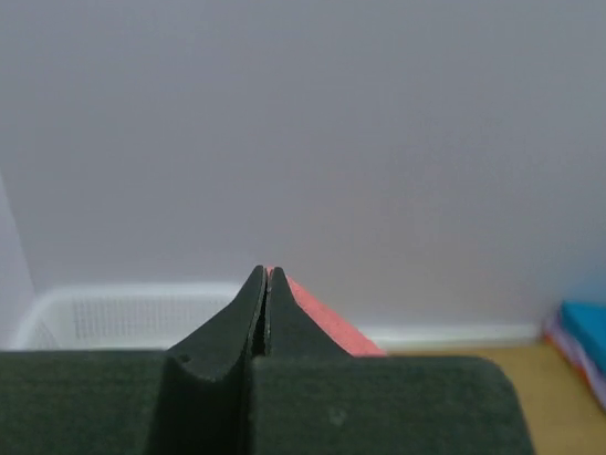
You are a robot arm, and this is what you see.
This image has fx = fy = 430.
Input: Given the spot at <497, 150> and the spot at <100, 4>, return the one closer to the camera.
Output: spot at <100, 4>
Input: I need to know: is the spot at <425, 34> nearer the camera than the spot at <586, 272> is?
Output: Yes.
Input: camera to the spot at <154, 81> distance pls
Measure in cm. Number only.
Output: 53.7
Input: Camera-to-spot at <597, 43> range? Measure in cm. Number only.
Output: 60.3
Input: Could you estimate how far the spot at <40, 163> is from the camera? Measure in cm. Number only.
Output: 57.2
